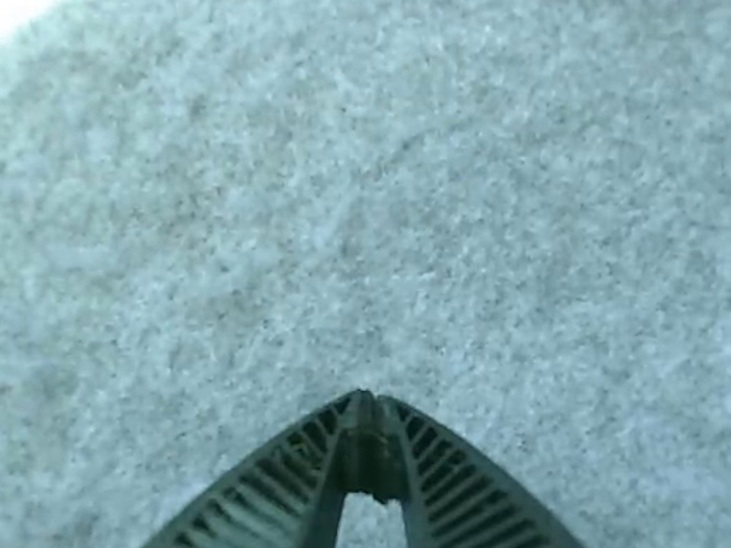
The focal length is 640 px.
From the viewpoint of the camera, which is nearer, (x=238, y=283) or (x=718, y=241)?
(x=718, y=241)

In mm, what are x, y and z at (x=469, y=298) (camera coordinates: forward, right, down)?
(142, 23, 5)

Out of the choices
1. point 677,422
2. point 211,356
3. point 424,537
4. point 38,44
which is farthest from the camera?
point 38,44

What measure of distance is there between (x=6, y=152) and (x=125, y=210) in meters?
0.039

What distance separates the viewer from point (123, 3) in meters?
0.179

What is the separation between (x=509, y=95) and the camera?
0.150 metres

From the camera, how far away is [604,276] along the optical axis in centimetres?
13.7

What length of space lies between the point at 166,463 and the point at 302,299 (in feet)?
0.158

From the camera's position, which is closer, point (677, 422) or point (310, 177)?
point (677, 422)

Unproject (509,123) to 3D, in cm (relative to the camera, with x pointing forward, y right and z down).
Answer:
(14.8, 3.4, -3.5)

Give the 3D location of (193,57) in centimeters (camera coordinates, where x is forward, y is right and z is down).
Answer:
(17.0, -4.4, -5.6)

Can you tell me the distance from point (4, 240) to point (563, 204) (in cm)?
13.8

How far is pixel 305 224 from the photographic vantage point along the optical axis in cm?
15.4

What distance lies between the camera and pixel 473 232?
14.5 cm

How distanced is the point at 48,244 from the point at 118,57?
5.2cm

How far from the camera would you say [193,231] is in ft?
0.523

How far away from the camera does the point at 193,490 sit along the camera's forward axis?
0.479ft

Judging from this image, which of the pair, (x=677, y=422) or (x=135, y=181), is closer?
(x=677, y=422)

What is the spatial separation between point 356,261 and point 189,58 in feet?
0.232

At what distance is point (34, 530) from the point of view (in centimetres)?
15.1

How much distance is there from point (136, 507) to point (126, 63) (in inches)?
4.39

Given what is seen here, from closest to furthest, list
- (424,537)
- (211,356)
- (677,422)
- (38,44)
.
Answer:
(424,537), (677,422), (211,356), (38,44)

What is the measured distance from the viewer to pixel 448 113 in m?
0.151
